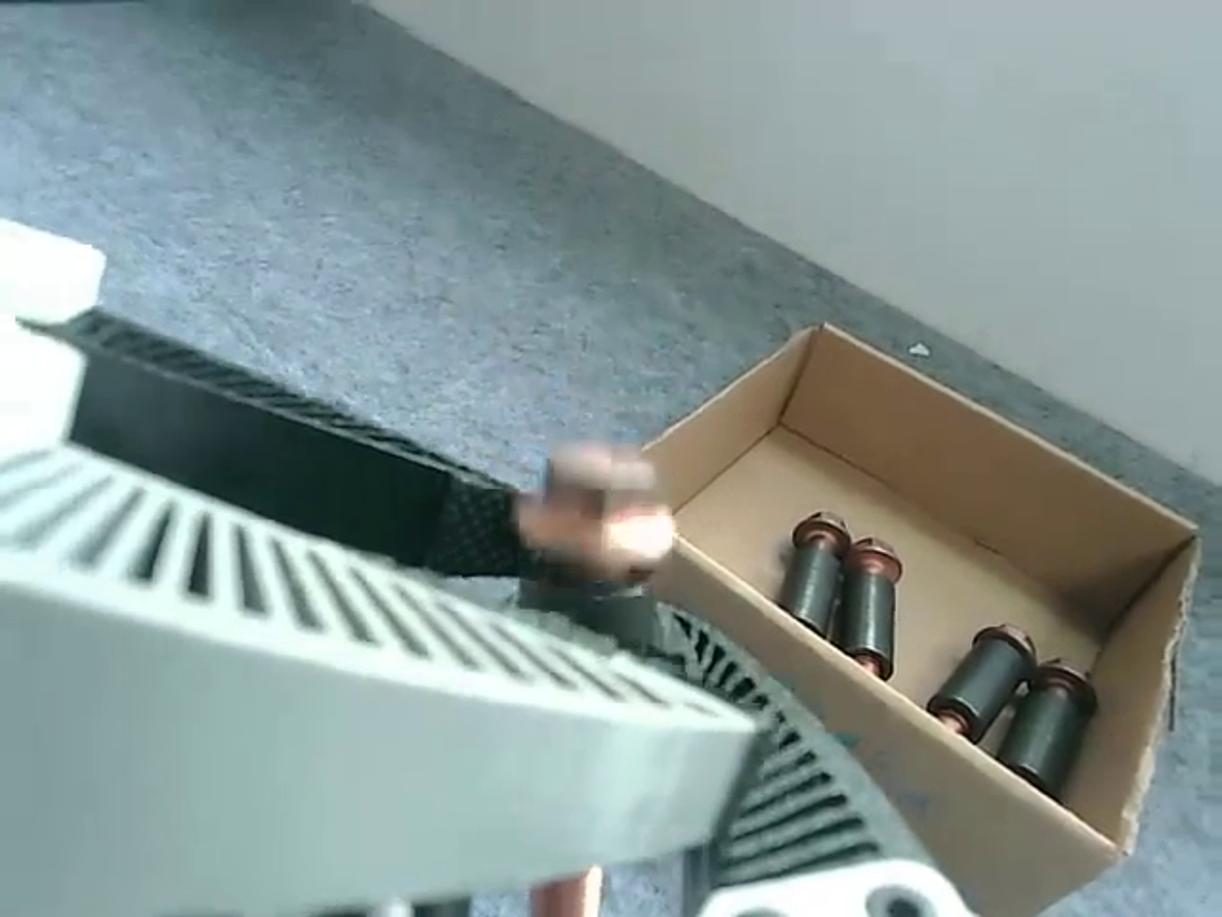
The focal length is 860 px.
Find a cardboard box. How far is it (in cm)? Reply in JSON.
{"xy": [1007, 530], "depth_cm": 33.0}
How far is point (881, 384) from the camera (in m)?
0.335
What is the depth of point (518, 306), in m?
0.400
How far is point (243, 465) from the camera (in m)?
0.104
